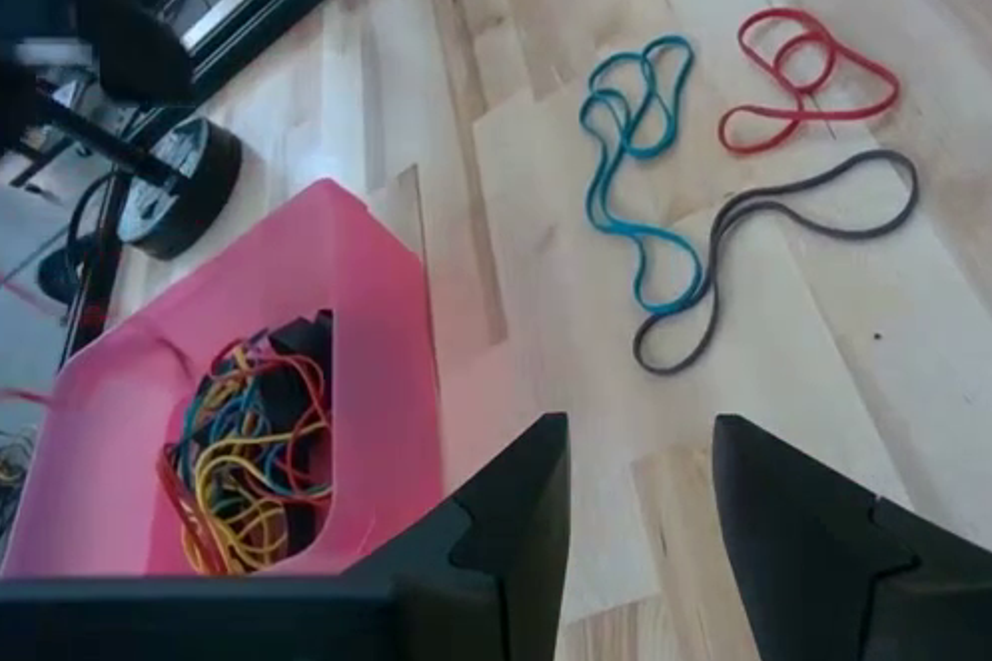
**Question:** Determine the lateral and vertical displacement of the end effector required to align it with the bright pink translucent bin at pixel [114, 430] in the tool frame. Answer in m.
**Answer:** left 0.31 meters / down 0.15 meters

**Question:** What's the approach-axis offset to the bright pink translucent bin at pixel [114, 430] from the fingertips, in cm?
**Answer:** 27 centimeters

